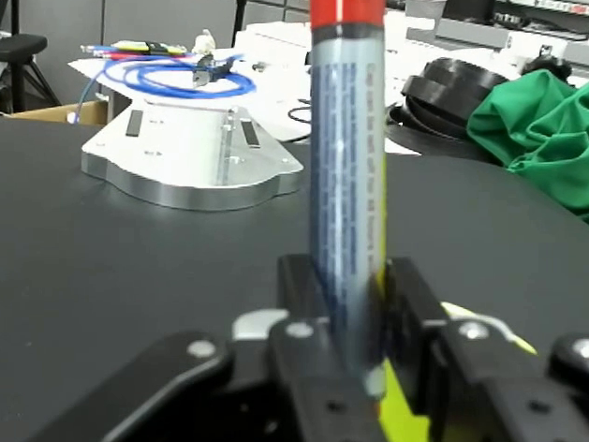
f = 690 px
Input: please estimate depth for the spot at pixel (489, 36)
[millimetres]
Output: That's 2029 millimetres.
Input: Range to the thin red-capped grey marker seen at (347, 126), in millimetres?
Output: It's roughly 157 millimetres from the lens.
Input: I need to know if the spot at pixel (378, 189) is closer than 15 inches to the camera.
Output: Yes.
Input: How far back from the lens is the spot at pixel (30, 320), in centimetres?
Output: It's 35.3 centimetres away.
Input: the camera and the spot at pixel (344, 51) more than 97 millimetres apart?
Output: Yes.
